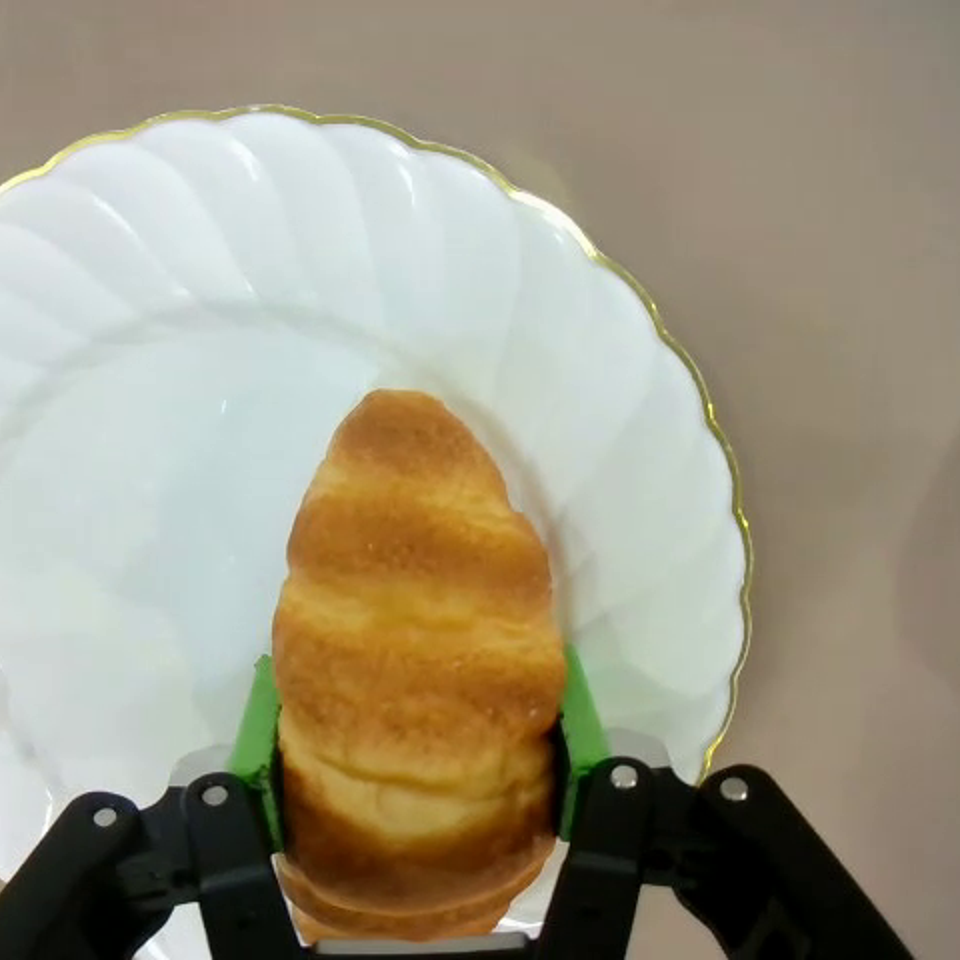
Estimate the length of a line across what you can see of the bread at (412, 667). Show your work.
Physical size ≈ 4.9 cm
Opposite edges: (273, 667), (567, 667)
Size in the image = 567 - 273 = 294 px
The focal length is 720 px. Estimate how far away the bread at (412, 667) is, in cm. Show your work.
Depth = focal length * physical size / size in the image = 720 * 4.9 / 294 = 12.0 cm
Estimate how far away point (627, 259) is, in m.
0.140
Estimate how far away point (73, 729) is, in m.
0.169
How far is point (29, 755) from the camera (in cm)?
17.0
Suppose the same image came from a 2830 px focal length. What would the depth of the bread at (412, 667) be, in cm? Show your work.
Depth = focal length * physical size / size in the image = 2830 * 4.9 / 294 = 47.2 cm
